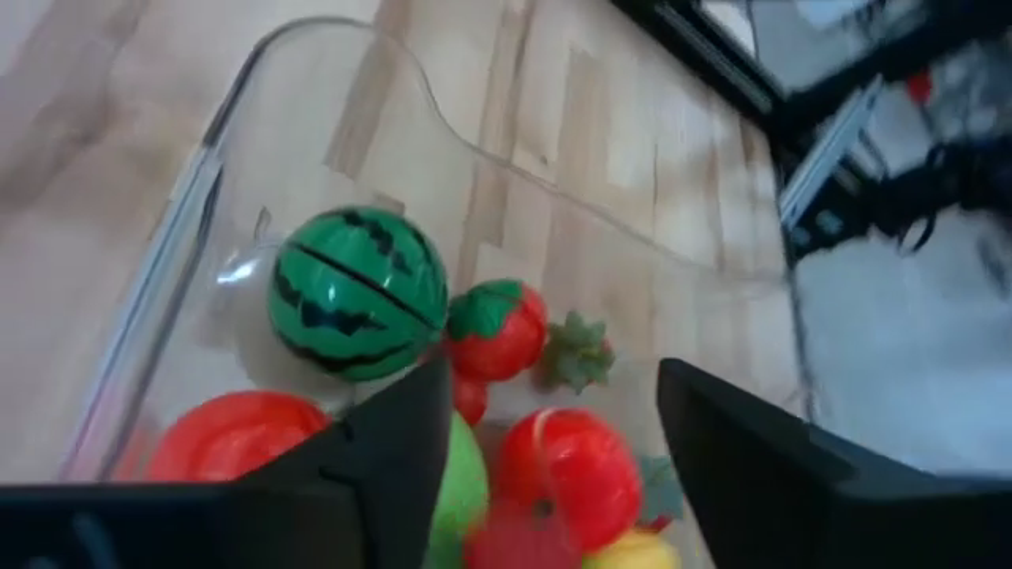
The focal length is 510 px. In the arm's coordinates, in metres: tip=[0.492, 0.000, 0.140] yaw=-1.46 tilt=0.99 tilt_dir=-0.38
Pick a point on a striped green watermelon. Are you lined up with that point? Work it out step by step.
Striped green watermelon: at (356, 293)
Where the gripper would land if lowered straight down: (354, 459)
Offset right in the picture ≈ -0.027 m
Offset up in the picture ≈ 0.039 m
Picture right, in the arm's axes = (cos(yaw), sin(yaw)) = (cos(-1.46), sin(-1.46)) = (0.111, -0.994)
Picture up, in the arm's axes = (-sin(yaw), cos(yaw)) = (0.994, 0.111)
Move = offset right · picture right + offset up · picture up = -0.027 · (0.111, -0.994) + 0.039 · (0.994, 0.111) = (0.036, 0.031) m
Target = tip + move = (0.492, 0.000) + (0.036, 0.031) = (0.528, 0.031) m
Length of the move = √(0.036² + 0.031²) = 0.048 m
Lined up (within 0.02 m)? 0.048 ≥ 0.02, so no
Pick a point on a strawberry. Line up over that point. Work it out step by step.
Strawberry: at (494, 331)
Where the gripper would land if lowered straight down: (354, 459)
Offset right in the picture ≈ 0.036 m
Offset up in the picture ≈ 0.047 m
Picture right, in the arm's axes = (cos(yaw), sin(yaw)) = (cos(-1.46), sin(-1.46)) = (0.111, -0.994)
Picture up, in the arm's axes = (-sin(yaw), cos(yaw)) = (0.994, 0.111)
Move = offset right · picture right + offset up · picture up = 0.036 · (0.111, -0.994) + 0.047 · (0.994, 0.111) = (0.051, -0.031) m
Target = tip + move = (0.492, 0.000) + (0.051, -0.031) = (0.543, -0.031) m
Length of the move = √(0.051² + (-0.031)²) = 0.060 m
Lined up before the move (within 0.02 m)? 0.060 ≥ 0.02, so no
